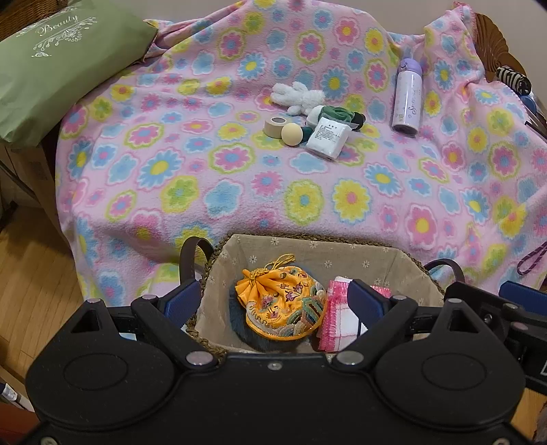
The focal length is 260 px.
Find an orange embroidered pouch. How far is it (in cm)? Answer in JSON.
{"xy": [284, 303], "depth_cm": 21.6}
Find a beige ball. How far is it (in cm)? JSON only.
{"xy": [291, 134], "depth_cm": 39.1}
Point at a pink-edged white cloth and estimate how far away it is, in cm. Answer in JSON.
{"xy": [337, 325], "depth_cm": 23.3}
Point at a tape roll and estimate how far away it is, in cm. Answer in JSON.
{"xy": [275, 125], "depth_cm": 40.2}
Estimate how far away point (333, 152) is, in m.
0.367
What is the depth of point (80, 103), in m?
0.319
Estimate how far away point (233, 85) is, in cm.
48.6
